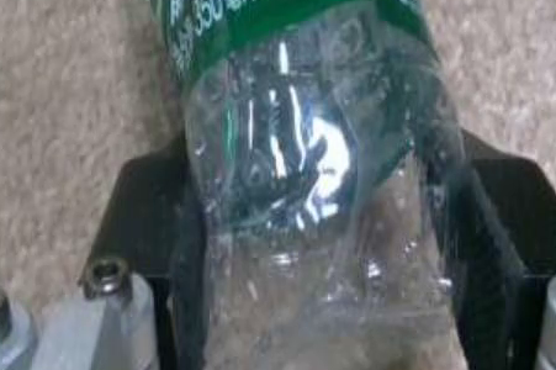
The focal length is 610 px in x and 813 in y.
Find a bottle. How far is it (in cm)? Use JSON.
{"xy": [324, 138], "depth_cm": 9.8}
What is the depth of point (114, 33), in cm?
17.5
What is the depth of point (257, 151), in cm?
9.9
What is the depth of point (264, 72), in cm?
10.3
